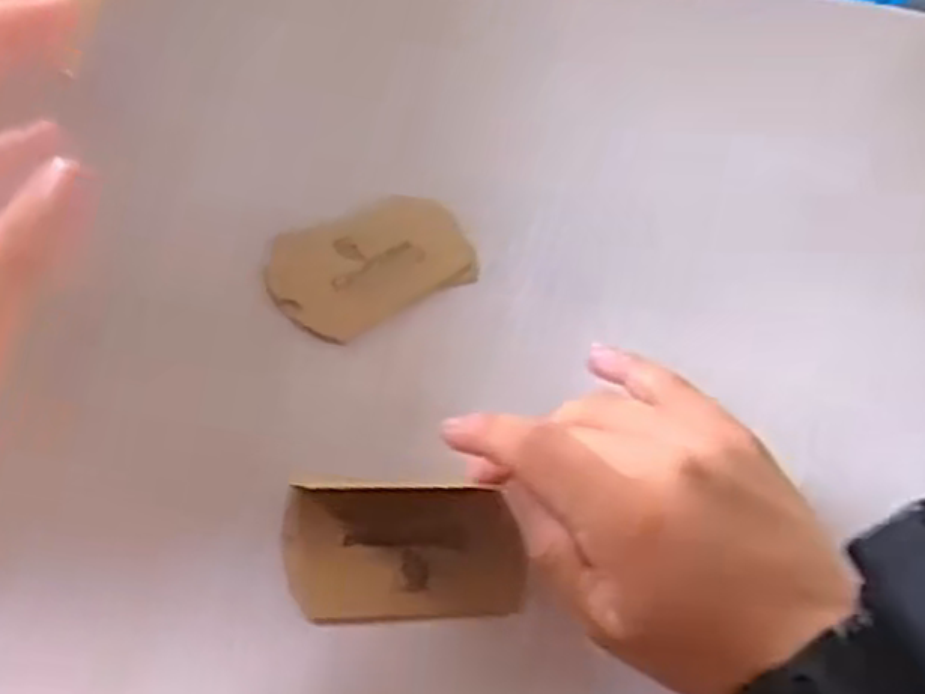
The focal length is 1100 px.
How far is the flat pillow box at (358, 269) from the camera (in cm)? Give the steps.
Edge pixels: (276, 307), (456, 218)
True size ≈ 9.6 cm
Size in the image = √((456 - 276)² + (307 - 218)²) = 201 px
Distance = focal length · true size / size in the image = 1100 · 9.6 / 201 = 52.5 cm
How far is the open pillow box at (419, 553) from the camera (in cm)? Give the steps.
Edge pixels: (282, 555), (525, 555)
True size ≈ 9.5 cm
Size in the image = 525 - 282 = 243 px
Distance = focal length · true size / size in the image = 1100 · 9.5 / 243 = 43.0 cm
